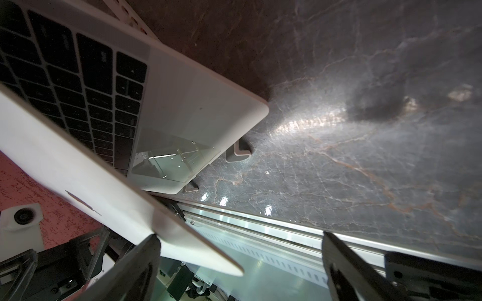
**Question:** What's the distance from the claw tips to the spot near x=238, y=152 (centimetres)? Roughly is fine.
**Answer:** ~10 cm

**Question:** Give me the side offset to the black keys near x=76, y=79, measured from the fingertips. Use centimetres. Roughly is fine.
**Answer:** Left: 11 cm

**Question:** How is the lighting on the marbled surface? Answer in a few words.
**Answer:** Dim, with some bright reflections

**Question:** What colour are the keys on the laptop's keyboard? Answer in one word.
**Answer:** Black

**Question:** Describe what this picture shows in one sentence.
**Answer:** A tilted close-up view shows part of an open laptop on a grey marble-patterned surface, with dark gripper fingers at the bottom edge.

